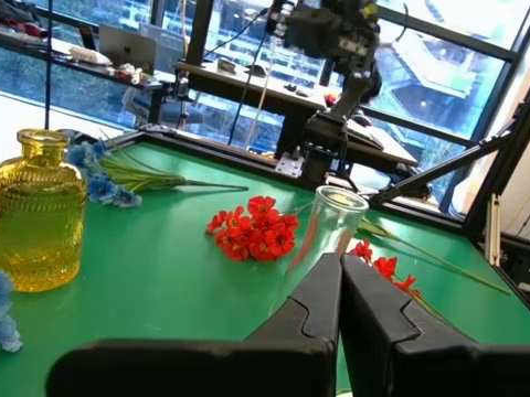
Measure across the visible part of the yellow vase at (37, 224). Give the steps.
Physical size ≈ 13.7 cm
Edges: (37, 130), (37, 290)
Size in the image = 290 − 130 = 160 px
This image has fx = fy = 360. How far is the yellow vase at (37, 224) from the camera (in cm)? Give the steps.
Depth = focal length × physical size ÷ size in the image = 360 × 13.7 ÷ 160 = 30.8 cm
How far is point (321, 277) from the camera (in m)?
0.08
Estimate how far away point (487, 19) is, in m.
2.79
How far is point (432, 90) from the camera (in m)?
3.06
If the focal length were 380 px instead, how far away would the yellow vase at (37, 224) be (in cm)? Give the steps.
Depth = focal length × physical size ÷ size in the image = 380 × 13.7 ÷ 160 = 32.5 cm
